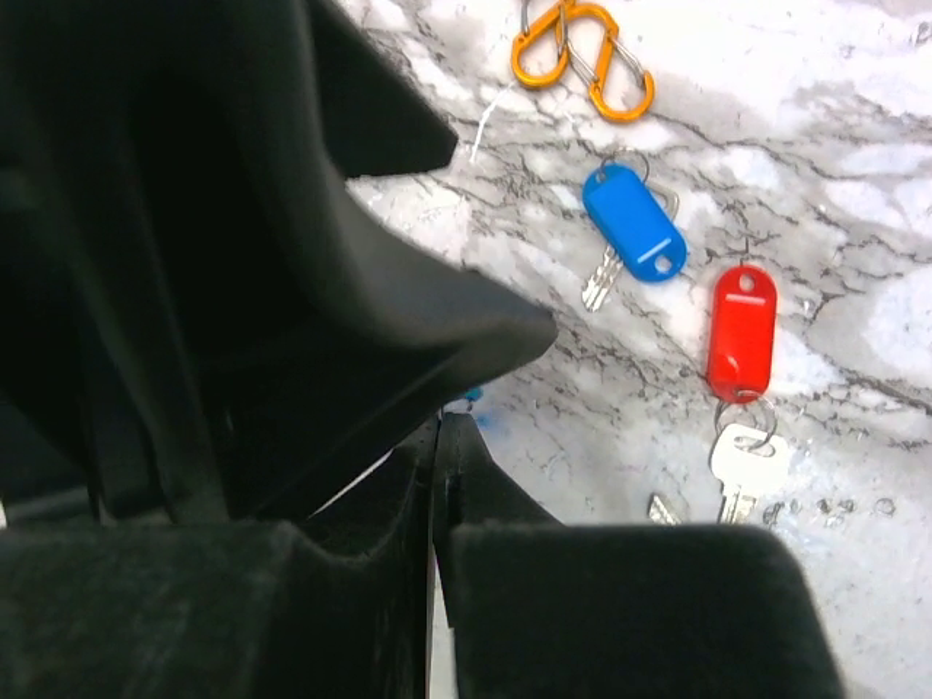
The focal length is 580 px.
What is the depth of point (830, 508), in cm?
19.4
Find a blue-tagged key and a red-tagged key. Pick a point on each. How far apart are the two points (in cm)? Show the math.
Blue-tagged key: at (645, 241), depth ~ 20.8 cm
Red-tagged key: at (746, 290), depth ~ 20.1 cm
Difference in the image plane ~ 3.8 cm
Depth difference = 20.8 - 20.1 = 0.7 cm
Distance = sqrt(difference in the image plane**2 + depth difference**2) = sqrt(3.8**2 + 0.7**2) = 3.9 cm
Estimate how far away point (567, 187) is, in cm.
22.0
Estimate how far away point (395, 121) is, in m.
0.128
